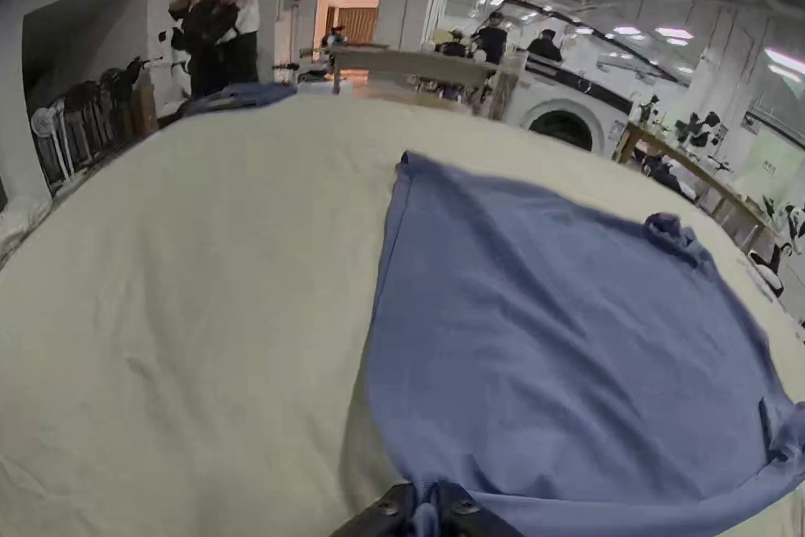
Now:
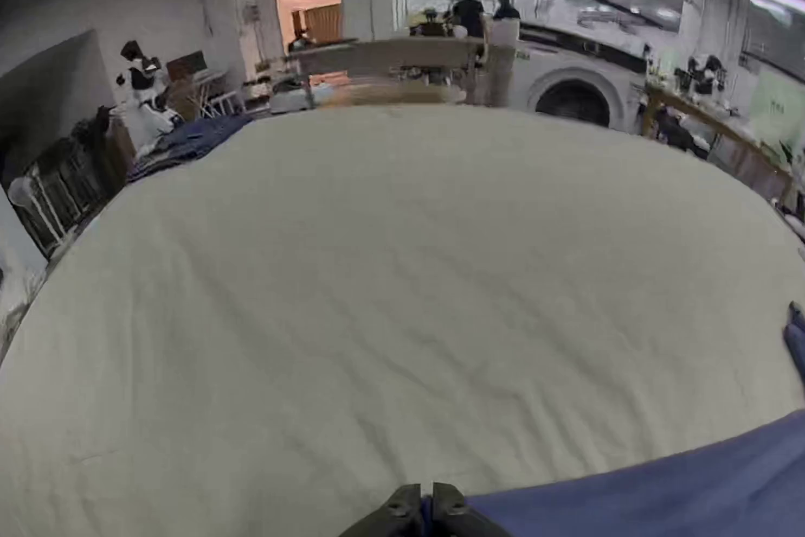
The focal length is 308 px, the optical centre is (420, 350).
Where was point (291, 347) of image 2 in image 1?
[339, 188]
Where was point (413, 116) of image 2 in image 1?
[424, 114]
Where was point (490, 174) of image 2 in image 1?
[468, 151]
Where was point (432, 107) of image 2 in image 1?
[439, 112]
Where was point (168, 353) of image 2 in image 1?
[253, 185]
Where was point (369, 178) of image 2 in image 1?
[389, 138]
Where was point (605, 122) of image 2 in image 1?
[587, 152]
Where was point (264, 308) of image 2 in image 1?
[322, 175]
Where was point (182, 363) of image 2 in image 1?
[265, 188]
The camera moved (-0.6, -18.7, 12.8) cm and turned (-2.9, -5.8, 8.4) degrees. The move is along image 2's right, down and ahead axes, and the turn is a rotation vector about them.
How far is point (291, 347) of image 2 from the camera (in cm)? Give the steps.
Same point in image 1: (339, 188)
Lens distortion: too large to triangulate
Estimated depth ≈ 18.8 cm
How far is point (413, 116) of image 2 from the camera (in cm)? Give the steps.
Same point in image 1: (424, 114)
Lens distortion: too large to triangulate
Estimated depth ≈ 49.9 cm
